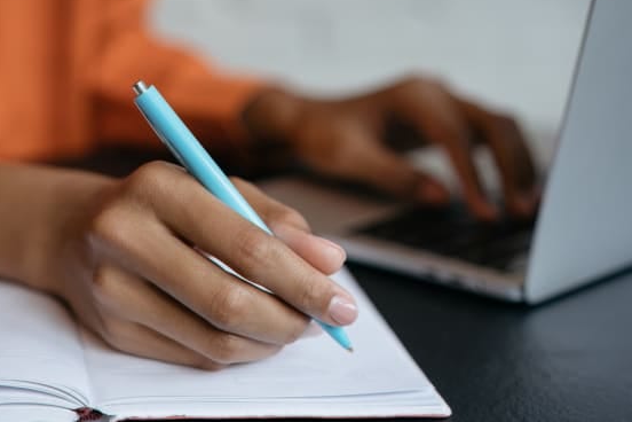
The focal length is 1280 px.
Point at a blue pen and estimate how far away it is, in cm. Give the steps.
Pixel: (204, 172)
Endpoints: (135, 83), (346, 349)
Size in pixels = sqrt((346 - 135)^2 + (349 - 83)^2) = 340 px
Physical size ≈ 13.2 cm
Distance from the camera = focal length * physical size / size in pixels = 1280 * 13.2 / 340 = 49.7 cm
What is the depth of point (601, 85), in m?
0.544
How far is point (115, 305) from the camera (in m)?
0.515
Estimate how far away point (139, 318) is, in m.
0.514
